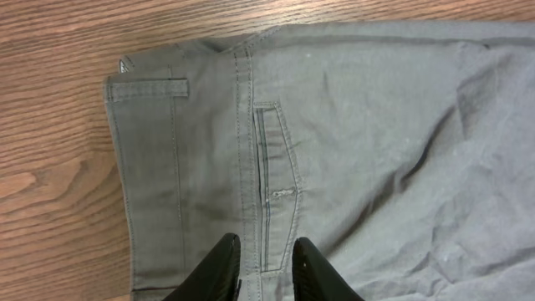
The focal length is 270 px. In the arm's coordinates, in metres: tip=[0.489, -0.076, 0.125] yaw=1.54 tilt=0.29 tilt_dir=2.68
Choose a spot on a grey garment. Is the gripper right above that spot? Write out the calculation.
Grey garment: at (338, 134)
Going straight down, the gripper lands at: (249, 167)
Gap right in the image ≈ 0.069 m
Gap up in the image ≈ 0.025 m
Image right, in the arm's axes = (cos(yaw), sin(yaw)) = (cos(1.54), sin(1.54)) = (0.031, 1.000)
Image up, in the arm's axes = (-sin(yaw), cos(yaw)) = (-1.000, 0.031)
Move = gap right × image right + gap up × image up = 0.069 × (0.031, 1.000) + 0.025 × (-1.000, 0.031) = (-0.023, 0.070) m
Goal = tip + move = (0.489, -0.076) + (-0.023, 0.070) = (0.466, -0.006) m
Length of the move = √((-0.023)² + 0.070²) = 0.074 m
Lined up (within 0.02 m)? 0.074 ≥ 0.02, so no
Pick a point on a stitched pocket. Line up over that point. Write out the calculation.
Stitched pocket: at (277, 188)
Going straight down, the gripper lands at: (249, 167)
Gap right in the image ≈ 0.023 m
Gap up in the image ≈ -0.016 m
Image right, in the arm's axes = (cos(yaw), sin(yaw)) = (cos(1.54), sin(1.54)) = (0.031, 1.000)
Image up, in the arm's axes = (-sin(yaw), cos(yaw)) = (-1.000, 0.031)
Move = gap right × image right + gap up × image up = 0.023 × (0.031, 1.000) + (-0.016) × (-1.000, 0.031) = (0.017, 0.023) m
Goal = tip + move = (0.489, -0.076) + (0.017, 0.023) = (0.506, -0.053) m
Length of the move = √(0.017² + 0.023²) = 0.029 m
Lined up already (within 0.02 m)? 0.029 ≥ 0.02, so no
